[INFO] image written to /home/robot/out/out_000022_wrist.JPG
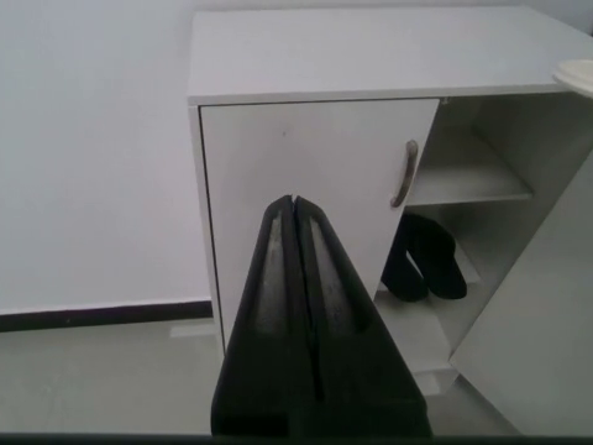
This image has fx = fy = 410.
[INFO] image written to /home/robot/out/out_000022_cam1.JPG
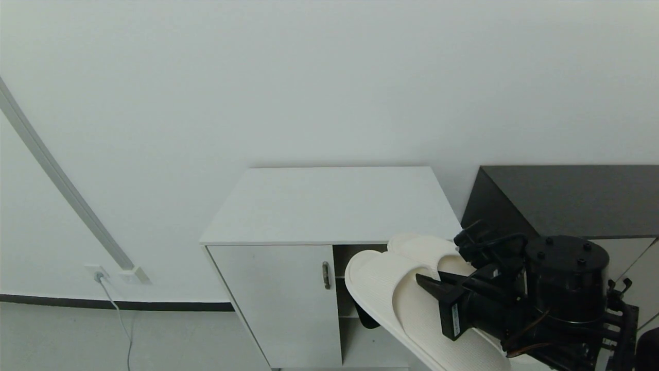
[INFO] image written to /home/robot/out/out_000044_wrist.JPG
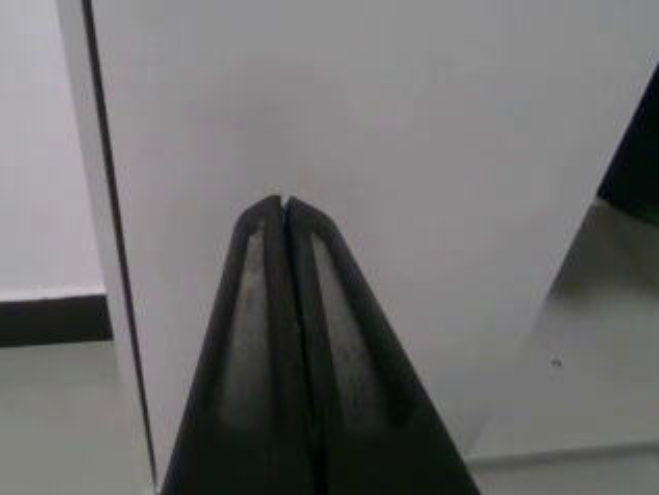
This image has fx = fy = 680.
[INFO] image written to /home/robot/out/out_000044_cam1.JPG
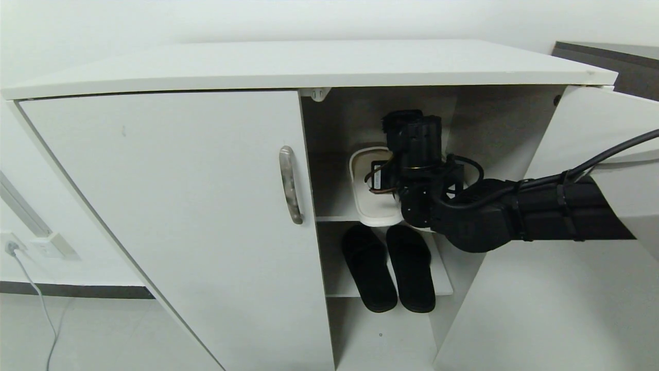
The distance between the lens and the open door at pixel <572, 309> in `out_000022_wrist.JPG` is 71 cm.
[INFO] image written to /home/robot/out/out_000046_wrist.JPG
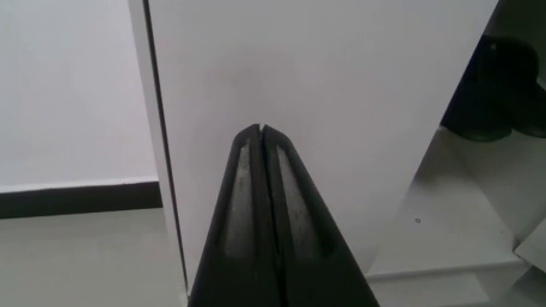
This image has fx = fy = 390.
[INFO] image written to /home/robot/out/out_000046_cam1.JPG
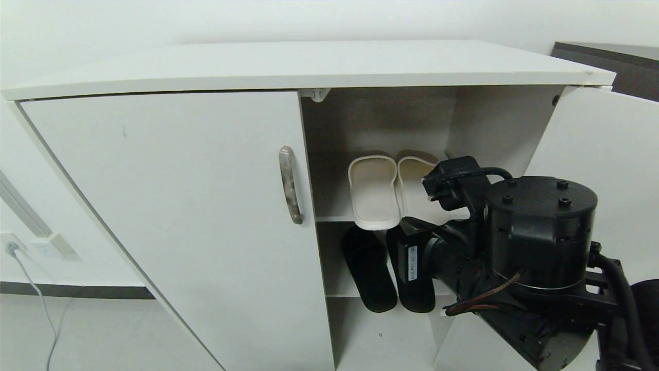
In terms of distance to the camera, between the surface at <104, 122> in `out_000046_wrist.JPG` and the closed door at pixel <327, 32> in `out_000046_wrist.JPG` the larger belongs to the surface at <104, 122> in `out_000046_wrist.JPG`.
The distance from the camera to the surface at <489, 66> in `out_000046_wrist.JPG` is 57 cm.
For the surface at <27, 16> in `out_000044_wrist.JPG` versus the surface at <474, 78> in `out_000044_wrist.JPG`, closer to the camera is the surface at <474, 78> in `out_000044_wrist.JPG`.
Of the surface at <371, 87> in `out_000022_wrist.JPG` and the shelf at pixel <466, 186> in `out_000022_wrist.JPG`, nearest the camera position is the surface at <371, 87> in `out_000022_wrist.JPG`.
